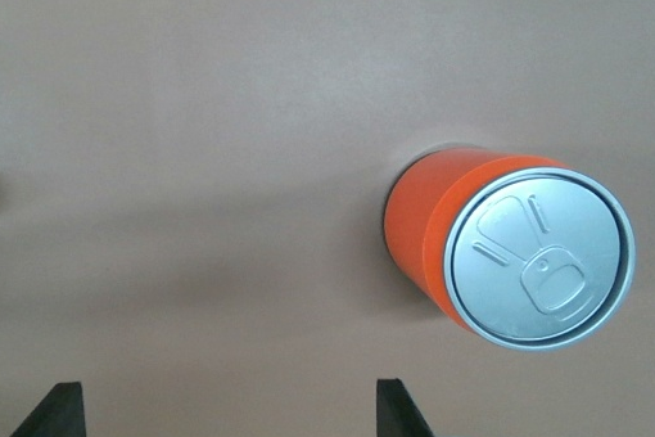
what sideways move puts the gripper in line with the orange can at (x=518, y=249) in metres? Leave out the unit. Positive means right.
0.233
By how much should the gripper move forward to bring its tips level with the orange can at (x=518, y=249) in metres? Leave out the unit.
0.263
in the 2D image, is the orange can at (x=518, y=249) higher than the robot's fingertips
yes
